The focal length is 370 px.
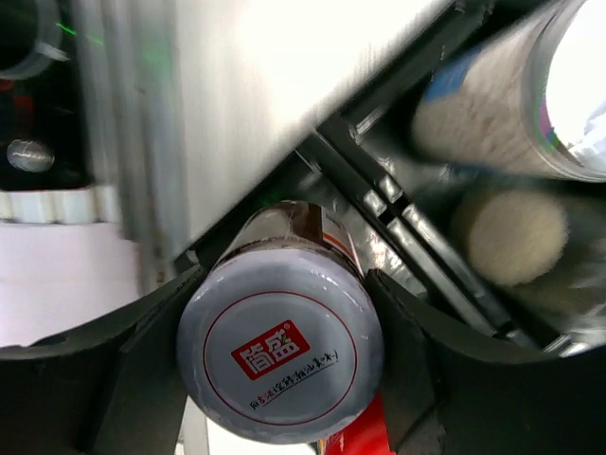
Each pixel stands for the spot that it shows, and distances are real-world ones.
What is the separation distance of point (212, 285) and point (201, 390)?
0.103 feet

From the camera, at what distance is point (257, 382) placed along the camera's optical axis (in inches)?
4.05

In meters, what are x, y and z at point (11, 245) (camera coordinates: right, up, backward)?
(-0.202, -0.009, -0.255)

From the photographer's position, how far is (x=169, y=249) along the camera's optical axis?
0.855 feet

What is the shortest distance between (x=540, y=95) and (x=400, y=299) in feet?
0.234

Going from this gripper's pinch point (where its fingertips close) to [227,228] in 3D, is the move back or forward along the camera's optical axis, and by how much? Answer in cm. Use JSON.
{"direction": "forward", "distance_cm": 7.7}

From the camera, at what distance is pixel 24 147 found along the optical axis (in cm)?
23.6

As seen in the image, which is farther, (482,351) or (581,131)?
(581,131)

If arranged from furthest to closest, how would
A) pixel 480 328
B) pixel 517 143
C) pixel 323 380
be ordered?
pixel 480 328, pixel 517 143, pixel 323 380

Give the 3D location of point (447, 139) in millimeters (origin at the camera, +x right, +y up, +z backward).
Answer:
(70, 46, -181)

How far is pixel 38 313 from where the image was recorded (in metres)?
0.265

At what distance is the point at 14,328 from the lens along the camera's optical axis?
0.267 m

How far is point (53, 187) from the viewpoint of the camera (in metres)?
0.243

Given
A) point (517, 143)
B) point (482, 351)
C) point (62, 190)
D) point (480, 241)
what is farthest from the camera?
point (62, 190)

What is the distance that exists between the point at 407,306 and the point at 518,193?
16.1 cm

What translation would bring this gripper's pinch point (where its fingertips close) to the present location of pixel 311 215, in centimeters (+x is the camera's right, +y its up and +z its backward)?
(1.0, 2.4, -0.2)

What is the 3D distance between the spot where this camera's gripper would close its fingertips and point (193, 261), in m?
0.095

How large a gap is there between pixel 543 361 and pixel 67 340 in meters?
0.082

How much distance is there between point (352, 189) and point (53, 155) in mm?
196

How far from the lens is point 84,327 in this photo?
0.086 meters

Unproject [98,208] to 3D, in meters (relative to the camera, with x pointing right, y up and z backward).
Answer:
(-0.140, 0.017, -0.253)

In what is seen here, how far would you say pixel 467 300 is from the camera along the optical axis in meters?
0.187

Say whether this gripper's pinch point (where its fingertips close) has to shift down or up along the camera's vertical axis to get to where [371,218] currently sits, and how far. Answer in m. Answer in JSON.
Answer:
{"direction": "up", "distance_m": 0.024}

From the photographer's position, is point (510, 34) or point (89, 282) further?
point (89, 282)

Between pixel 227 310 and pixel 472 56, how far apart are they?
15.3 centimetres

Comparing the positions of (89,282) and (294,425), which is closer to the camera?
(294,425)

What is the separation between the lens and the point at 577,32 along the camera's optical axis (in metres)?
0.100
